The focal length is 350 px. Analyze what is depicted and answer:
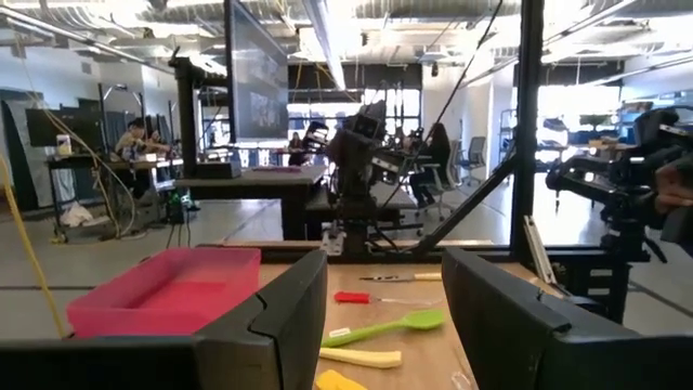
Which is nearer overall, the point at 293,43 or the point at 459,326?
the point at 459,326

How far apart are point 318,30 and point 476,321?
4.499 meters

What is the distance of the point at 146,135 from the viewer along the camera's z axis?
13.876 feet

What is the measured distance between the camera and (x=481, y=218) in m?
4.010

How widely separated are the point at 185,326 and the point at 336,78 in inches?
186.69

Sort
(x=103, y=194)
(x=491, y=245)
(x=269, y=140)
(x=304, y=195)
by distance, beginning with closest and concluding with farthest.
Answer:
(x=491, y=245), (x=304, y=195), (x=269, y=140), (x=103, y=194)

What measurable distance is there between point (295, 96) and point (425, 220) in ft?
8.402

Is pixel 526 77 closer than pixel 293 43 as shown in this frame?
Yes

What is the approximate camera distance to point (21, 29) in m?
4.132

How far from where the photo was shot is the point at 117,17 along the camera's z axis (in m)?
4.153

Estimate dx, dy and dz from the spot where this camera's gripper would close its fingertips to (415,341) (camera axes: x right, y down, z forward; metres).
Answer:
(0.079, 0.174, 0.363)

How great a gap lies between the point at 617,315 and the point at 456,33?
4.848 metres

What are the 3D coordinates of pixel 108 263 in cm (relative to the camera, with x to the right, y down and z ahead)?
(-207.5, 56.0, 299.6)

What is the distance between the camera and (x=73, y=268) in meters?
2.919

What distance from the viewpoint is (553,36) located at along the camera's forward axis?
170.82 inches

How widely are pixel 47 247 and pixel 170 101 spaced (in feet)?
7.608

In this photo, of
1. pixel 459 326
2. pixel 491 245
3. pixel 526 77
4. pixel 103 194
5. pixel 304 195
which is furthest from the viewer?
pixel 103 194

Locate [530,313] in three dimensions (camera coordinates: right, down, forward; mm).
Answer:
(33, 21, 64)

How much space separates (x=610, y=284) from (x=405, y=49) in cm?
471.0

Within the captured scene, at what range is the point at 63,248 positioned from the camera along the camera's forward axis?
135.25 inches

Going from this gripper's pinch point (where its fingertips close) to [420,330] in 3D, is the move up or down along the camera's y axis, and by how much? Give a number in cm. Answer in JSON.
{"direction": "down", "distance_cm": 16.8}

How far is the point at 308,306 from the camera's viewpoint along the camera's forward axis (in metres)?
0.079

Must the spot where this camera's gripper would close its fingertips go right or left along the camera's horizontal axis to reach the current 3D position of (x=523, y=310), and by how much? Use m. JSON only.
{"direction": "right", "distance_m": 0.023}

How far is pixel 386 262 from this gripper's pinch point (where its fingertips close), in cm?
68.6

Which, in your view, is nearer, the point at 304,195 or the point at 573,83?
the point at 304,195

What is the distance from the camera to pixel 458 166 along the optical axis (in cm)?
484.6

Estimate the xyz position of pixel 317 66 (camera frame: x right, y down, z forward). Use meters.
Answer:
(-0.445, -1.859, 4.924)
